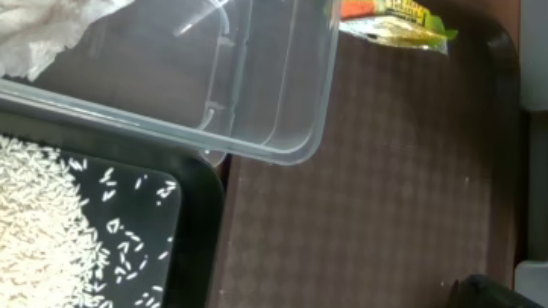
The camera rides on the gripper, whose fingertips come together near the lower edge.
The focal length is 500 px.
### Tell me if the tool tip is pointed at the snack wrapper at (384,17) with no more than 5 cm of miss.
No.

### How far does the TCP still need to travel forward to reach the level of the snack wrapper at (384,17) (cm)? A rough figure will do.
33

